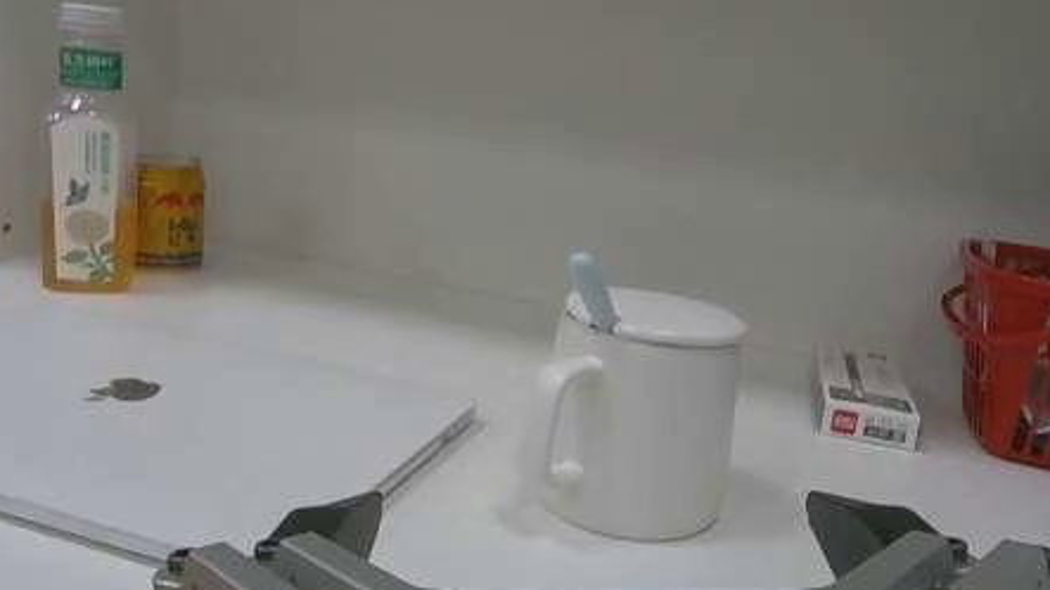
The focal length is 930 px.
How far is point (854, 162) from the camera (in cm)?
71.5
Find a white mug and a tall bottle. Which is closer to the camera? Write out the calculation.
White mug: at (631, 415), depth: about 39.9 cm
Tall bottle: at (88, 207), depth: about 66.2 cm
Comparison: 39.9 < 66.2
Answer: white mug
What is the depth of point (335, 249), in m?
0.864
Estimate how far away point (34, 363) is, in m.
0.496
